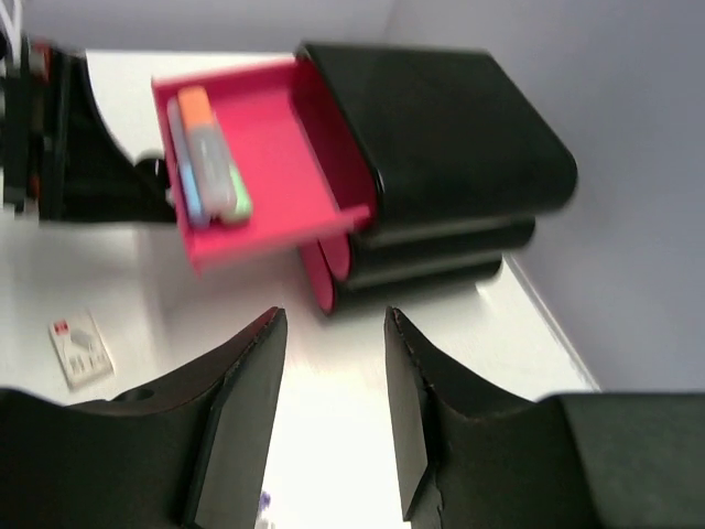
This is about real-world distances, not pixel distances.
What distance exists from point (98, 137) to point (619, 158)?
1.488 feet

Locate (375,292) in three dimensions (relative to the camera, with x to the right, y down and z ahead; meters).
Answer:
(0.020, 0.019, 0.392)

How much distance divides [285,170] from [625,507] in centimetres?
32.9

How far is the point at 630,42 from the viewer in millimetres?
398

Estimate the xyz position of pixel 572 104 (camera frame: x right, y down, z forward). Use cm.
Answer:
(23.7, -18.0, 46.2)

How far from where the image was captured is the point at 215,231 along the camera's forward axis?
0.971 ft

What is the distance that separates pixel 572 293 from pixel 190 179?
1.417 feet

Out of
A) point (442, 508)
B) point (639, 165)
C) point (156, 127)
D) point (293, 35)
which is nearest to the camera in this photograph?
point (442, 508)

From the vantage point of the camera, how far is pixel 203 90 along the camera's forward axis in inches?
13.62

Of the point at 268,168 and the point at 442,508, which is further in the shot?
the point at 268,168

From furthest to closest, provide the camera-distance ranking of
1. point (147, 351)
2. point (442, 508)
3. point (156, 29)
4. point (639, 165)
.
point (156, 29) > point (639, 165) > point (147, 351) > point (442, 508)

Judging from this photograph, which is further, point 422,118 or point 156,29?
point 156,29

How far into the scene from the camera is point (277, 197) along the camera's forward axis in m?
0.322

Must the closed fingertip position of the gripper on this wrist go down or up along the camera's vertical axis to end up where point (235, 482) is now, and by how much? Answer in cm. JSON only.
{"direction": "down", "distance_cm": 2.6}

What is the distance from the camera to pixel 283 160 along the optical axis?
0.341m

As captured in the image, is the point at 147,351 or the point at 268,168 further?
the point at 147,351

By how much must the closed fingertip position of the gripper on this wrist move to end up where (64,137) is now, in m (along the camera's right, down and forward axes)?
(-0.156, -0.092, 0.091)

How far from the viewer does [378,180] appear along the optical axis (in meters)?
0.286

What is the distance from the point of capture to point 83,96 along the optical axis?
247 millimetres

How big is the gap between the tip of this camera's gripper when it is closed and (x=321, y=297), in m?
0.257

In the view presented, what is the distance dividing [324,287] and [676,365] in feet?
1.134

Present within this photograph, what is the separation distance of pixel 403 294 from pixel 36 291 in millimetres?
322

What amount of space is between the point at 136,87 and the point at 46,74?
0.344m

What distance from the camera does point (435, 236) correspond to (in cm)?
35.4

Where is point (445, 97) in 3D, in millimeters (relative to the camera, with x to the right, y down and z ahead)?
(77, -145, 358)

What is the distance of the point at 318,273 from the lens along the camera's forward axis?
40.0 centimetres

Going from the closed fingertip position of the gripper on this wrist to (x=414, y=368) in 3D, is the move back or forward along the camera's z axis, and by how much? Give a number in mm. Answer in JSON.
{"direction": "back", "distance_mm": 57}
